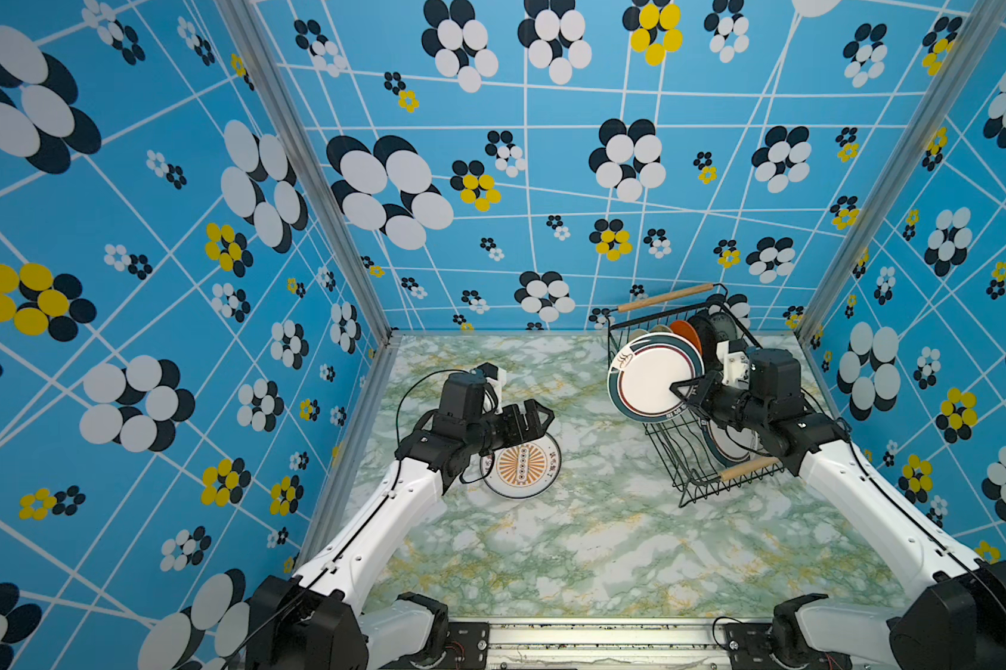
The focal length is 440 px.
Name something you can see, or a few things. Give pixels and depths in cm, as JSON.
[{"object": "black plate", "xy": [703, 324], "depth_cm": 103.9}]
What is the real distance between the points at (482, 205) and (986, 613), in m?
1.01
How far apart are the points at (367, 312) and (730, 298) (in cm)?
98.1
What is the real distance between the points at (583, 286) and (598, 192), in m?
0.26
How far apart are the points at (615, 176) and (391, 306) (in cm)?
68.1
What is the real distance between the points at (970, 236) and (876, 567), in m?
0.62
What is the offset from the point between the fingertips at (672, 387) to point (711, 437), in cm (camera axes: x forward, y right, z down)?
19.1, 13.5, 12.0
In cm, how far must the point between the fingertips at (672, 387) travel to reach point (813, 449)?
28.7
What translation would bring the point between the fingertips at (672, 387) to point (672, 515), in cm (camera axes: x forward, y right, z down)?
10.4, 2.6, 26.9
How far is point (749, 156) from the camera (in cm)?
90.3
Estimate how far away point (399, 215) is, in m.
0.99
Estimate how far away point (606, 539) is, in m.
0.88
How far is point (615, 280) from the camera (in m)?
1.14
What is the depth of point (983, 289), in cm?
73.2
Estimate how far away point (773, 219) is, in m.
1.00
